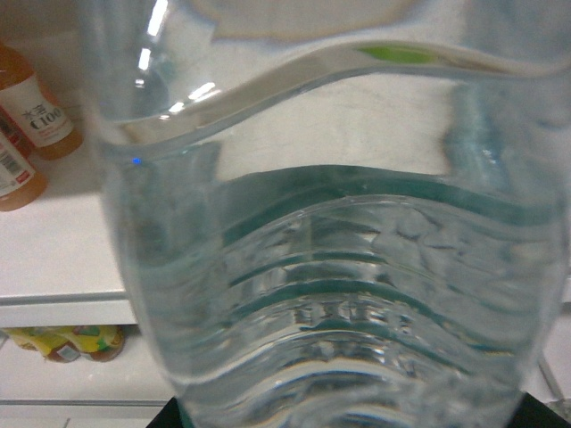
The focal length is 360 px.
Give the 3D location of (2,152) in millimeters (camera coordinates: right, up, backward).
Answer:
(-328, 78, -400)

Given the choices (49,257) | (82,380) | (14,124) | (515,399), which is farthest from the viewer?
(82,380)

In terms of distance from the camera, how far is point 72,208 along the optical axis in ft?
1.374

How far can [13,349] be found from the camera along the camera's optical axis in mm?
640

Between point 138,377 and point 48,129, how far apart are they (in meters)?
0.392

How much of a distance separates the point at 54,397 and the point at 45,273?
346 millimetres

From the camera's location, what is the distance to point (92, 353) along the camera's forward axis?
56.0 centimetres

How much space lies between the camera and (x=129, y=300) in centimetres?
30.5

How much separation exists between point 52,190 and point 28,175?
3.2 cm

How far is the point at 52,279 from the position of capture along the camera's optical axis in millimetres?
341

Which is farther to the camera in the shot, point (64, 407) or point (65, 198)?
point (64, 407)

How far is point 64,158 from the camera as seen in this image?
503 millimetres

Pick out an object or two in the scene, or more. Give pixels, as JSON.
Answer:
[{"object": "water bottle", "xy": [330, 267]}]

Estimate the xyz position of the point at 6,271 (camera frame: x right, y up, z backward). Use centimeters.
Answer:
(-29.3, -5.2, -36.2)

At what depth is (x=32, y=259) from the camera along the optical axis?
1.205ft

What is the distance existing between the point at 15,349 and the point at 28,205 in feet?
1.190

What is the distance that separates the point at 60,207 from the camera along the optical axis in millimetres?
425

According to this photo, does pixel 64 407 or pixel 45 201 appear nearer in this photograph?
pixel 45 201
